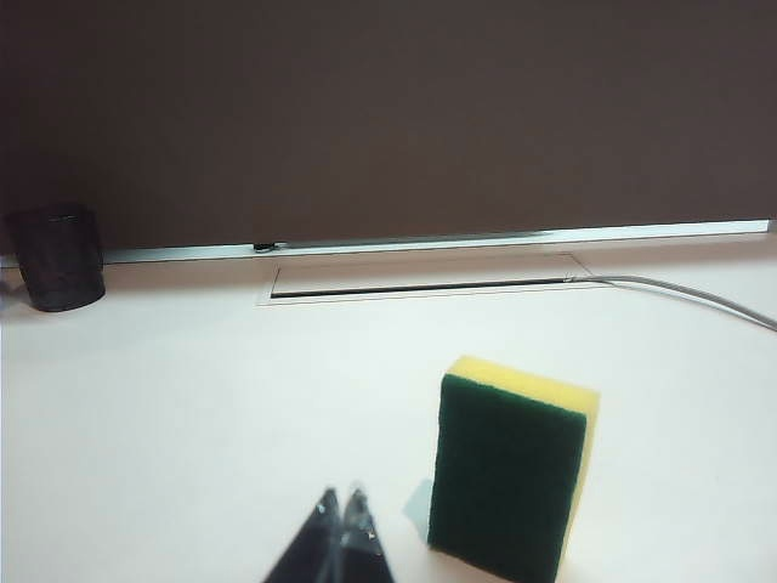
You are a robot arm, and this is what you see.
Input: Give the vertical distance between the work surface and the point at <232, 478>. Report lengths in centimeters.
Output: 0.0 cm.
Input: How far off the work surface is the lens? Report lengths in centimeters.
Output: 25.2 cm.
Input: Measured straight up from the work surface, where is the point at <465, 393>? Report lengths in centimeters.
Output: 9.7 cm.
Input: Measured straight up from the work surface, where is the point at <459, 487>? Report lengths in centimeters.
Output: 4.3 cm.
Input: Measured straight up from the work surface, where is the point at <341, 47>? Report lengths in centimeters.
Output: 25.6 cm.
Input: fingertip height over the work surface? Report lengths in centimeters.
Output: 18.0 cm.
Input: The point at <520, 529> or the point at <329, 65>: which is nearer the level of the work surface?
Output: The point at <520, 529>.
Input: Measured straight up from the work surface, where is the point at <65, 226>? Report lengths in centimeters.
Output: 9.0 cm.
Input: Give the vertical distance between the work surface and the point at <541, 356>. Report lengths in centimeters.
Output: 0.0 cm.
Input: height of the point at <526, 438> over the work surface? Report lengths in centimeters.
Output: 8.2 cm.
